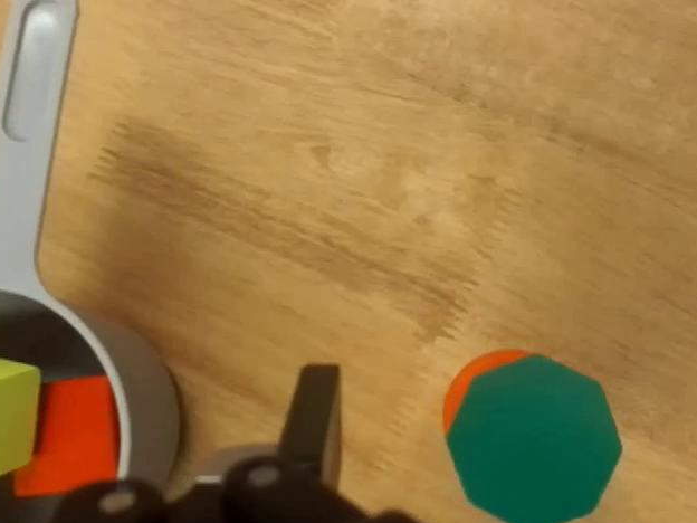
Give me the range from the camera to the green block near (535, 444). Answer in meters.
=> Its depth is about 0.178 meters.
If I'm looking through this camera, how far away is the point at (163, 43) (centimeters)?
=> Depth: 29.1 centimeters.
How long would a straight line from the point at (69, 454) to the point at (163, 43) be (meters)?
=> About 0.141 meters apart.
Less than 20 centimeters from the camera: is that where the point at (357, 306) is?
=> nope
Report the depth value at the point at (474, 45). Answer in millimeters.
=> The depth is 274 millimeters.
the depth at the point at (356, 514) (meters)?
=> 0.101 meters or so.
